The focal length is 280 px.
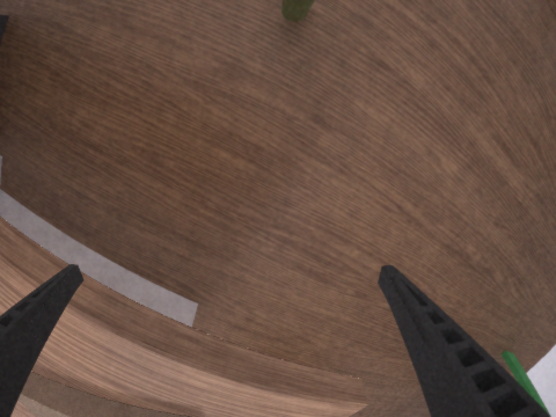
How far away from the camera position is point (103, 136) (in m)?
0.932

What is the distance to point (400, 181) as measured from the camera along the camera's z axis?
41.59 inches

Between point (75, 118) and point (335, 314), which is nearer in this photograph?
point (75, 118)

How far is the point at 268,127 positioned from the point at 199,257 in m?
0.630

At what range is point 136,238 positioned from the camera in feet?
3.711

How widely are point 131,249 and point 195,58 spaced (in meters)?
0.871

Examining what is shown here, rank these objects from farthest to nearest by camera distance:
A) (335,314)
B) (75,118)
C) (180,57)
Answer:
(335,314) → (75,118) → (180,57)

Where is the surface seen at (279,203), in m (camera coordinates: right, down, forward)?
(0.007, -0.020, 1.082)

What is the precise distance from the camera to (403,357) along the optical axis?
62.91 inches

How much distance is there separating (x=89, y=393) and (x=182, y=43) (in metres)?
0.991

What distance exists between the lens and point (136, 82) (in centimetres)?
85.7

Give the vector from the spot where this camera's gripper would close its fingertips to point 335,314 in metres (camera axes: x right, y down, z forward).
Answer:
(0.319, 0.526, 1.272)

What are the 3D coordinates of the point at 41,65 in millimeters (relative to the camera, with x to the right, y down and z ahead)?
(-1002, -613, 769)

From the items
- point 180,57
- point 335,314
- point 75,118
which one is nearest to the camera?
point 180,57

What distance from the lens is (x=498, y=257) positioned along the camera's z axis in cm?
127.1

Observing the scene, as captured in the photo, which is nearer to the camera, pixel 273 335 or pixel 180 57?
pixel 180 57

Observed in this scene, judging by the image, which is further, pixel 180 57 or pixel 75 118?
pixel 75 118

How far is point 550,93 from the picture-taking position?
2.829 ft

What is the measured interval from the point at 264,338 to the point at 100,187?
1.137m

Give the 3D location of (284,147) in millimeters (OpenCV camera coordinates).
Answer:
(23, -219, 989)

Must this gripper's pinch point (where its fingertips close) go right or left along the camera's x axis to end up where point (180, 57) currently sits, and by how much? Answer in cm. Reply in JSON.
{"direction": "left", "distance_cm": 31.8}

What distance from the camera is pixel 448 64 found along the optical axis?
0.851 metres

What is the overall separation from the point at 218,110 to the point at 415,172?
0.802m

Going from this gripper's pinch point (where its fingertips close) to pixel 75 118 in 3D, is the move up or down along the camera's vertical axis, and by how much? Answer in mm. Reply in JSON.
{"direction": "up", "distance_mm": 392}

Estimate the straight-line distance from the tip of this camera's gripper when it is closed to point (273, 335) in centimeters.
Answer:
148.5

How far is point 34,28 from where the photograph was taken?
688 mm

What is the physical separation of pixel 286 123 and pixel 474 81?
2.691 feet
